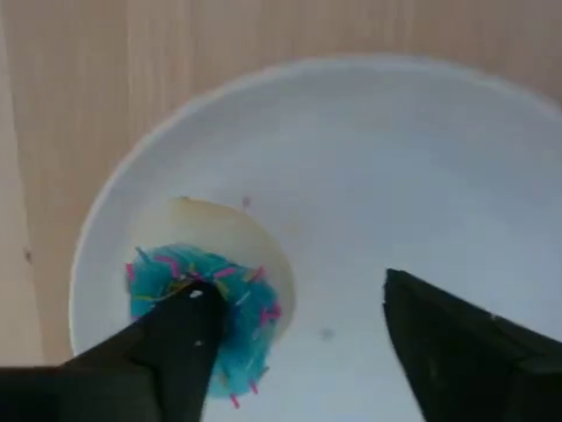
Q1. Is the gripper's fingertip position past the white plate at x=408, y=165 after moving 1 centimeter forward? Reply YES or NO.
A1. NO

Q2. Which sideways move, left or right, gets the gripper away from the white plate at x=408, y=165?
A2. left

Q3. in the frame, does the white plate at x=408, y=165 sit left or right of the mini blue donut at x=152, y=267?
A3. right

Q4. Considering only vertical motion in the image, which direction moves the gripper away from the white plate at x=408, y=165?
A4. down

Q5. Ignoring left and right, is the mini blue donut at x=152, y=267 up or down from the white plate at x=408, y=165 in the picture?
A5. down

